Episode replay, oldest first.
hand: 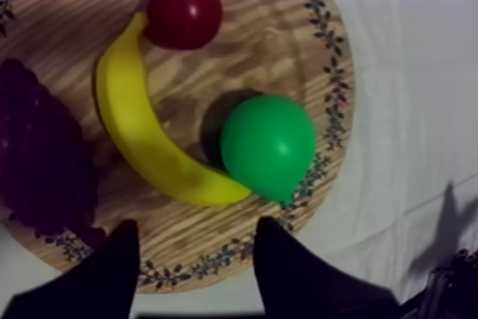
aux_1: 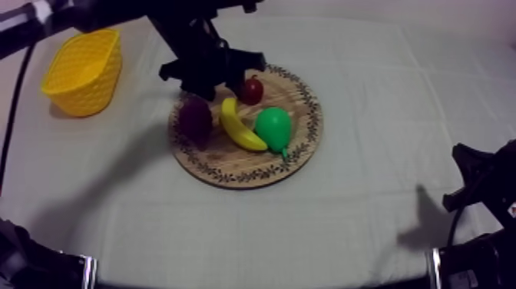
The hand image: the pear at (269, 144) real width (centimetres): 6.5
